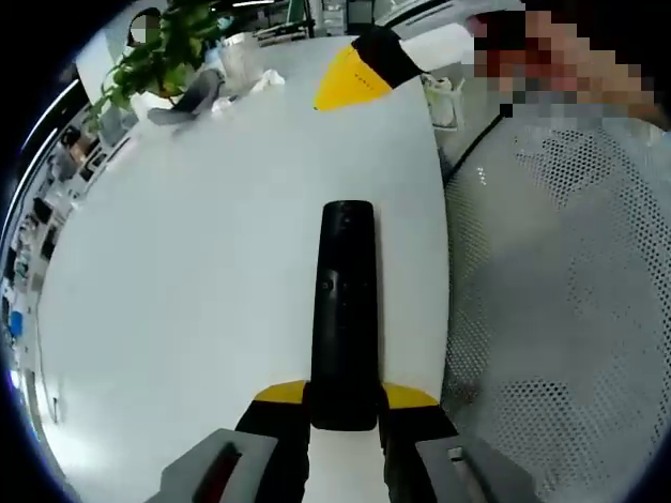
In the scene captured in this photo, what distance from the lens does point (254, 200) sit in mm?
193

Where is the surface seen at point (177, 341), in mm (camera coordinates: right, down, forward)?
(-127, 68, 136)

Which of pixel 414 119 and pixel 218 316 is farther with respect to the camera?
pixel 414 119

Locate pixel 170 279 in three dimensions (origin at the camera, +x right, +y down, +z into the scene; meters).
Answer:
(-0.150, 0.022, 0.164)

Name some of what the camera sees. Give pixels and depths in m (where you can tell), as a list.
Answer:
- long black remote (346, 305): 0.122 m
- grey mesh chair (573, 294)
- white table (187, 273): 0.165 m

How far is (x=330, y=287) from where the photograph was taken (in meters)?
0.128

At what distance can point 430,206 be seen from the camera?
0.554ft

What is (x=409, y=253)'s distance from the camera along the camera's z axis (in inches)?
5.97

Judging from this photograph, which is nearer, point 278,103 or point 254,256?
point 254,256

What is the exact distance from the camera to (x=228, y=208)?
0.635 ft

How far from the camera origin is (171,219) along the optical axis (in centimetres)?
20.0

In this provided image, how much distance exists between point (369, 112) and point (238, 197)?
19.4 cm

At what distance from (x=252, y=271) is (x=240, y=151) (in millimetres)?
167

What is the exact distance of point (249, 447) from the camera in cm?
4.8

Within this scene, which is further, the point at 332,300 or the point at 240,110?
the point at 240,110

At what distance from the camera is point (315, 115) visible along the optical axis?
260mm

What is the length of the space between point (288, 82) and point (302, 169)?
0.996ft

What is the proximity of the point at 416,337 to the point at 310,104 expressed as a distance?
323 millimetres
